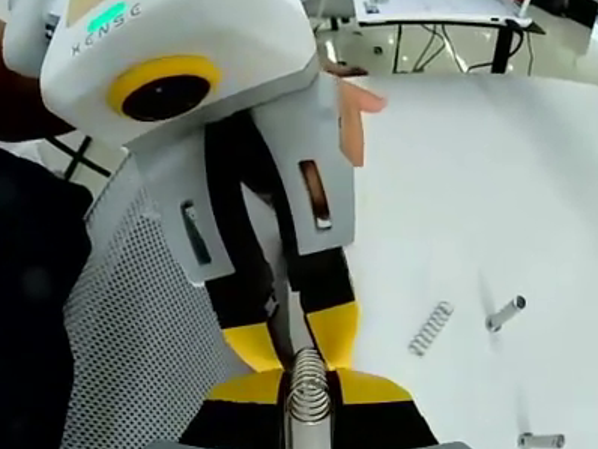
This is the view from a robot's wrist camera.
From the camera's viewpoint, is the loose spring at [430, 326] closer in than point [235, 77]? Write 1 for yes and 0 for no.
0
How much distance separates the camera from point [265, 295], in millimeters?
I'd say 134 millimeters.
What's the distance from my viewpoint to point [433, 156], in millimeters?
The depth is 371 millimeters.
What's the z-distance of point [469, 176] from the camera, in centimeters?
It's 34.5 centimeters away.
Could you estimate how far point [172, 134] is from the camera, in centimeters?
I'd say 10.5 centimeters.
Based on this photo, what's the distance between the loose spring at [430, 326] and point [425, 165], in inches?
Roughly 7.8 inches.
